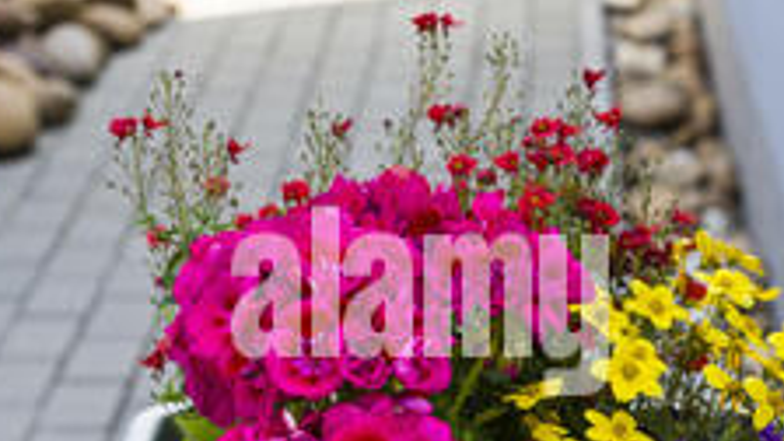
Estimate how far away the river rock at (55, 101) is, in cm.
704.3
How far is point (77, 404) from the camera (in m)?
4.98
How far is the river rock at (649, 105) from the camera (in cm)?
710.5
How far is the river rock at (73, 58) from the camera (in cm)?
744.5
